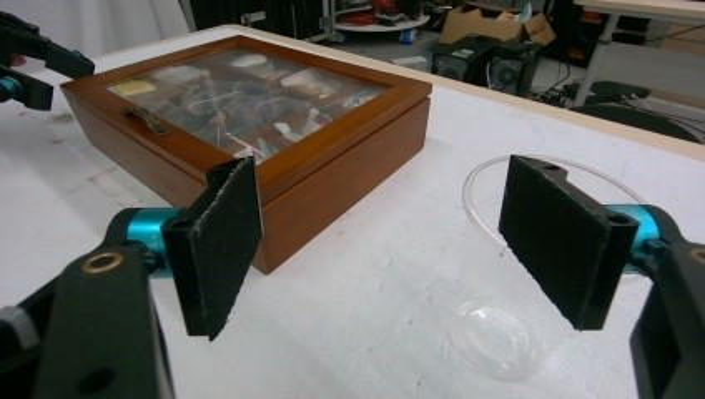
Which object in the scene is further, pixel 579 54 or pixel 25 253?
pixel 579 54

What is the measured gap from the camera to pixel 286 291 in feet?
0.710

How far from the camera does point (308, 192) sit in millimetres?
223

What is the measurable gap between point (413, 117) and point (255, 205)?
0.213 metres

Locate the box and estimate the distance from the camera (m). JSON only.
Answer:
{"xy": [333, 190], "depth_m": 0.246}

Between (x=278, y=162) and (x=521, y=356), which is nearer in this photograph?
(x=521, y=356)

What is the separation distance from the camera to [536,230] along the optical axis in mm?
96

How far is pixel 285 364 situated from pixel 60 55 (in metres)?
0.352

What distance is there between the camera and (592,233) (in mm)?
74

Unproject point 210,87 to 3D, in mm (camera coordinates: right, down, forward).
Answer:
(-129, -101, 327)

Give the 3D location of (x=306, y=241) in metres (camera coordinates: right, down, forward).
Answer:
(-0.031, 0.029, 0.245)

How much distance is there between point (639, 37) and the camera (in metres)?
2.157

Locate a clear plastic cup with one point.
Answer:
(501, 338)

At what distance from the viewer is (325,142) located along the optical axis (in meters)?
0.232

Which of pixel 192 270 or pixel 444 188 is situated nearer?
pixel 192 270

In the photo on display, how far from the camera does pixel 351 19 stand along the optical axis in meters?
2.683

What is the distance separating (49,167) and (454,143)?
371 mm

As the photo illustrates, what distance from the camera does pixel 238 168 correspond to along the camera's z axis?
0.096 meters

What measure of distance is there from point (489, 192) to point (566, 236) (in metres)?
0.082
